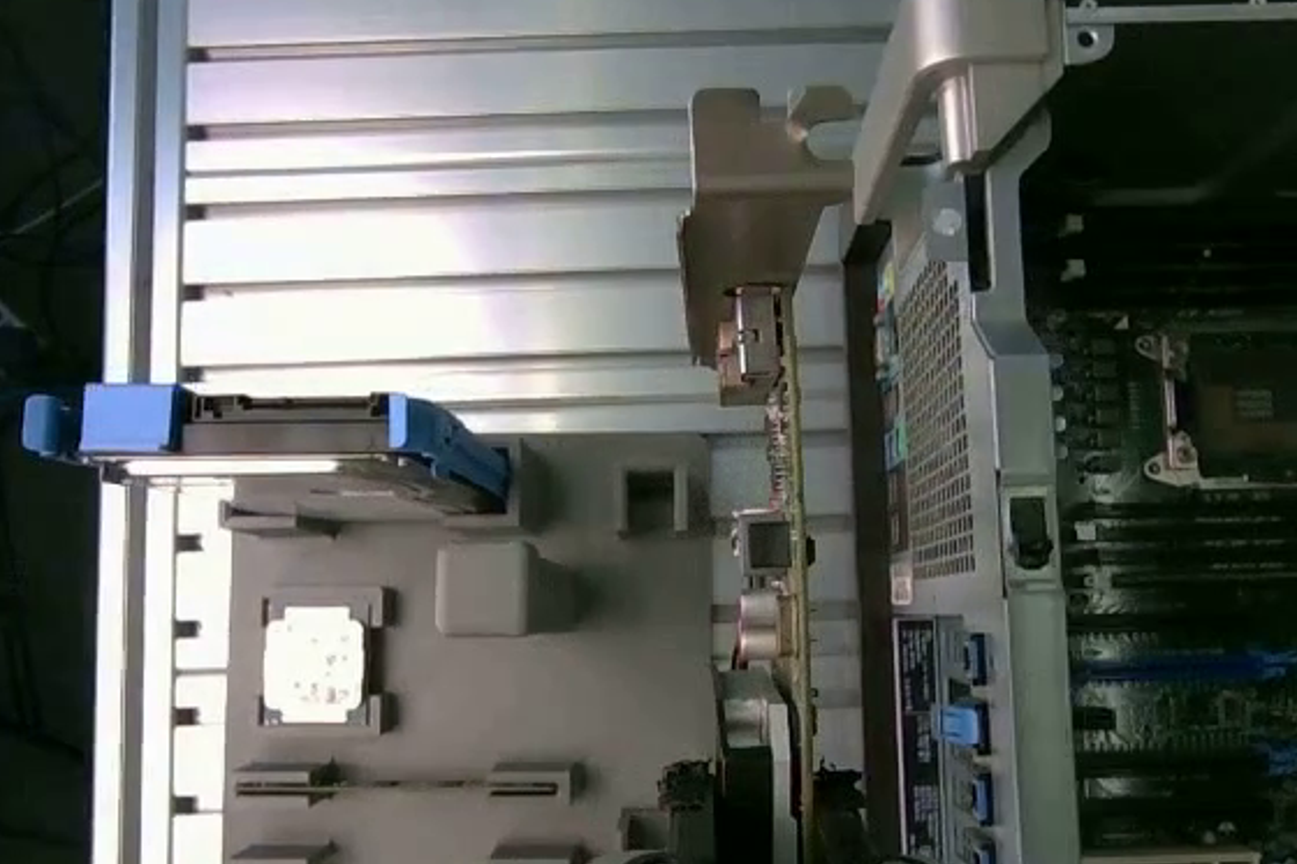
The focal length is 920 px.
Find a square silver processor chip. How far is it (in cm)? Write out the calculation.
Pixel: (313, 665)
Edge pixels: (313, 608), (313, 723)
Span in the image = 723 − 608 = 115 px
True span ≈ 5.0 cm
Depth = focal length × true span / span in the image = 920 × 5.0 / 115 = 40.0 cm
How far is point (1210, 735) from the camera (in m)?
0.39
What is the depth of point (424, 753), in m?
0.40
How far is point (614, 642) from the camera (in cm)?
41.1
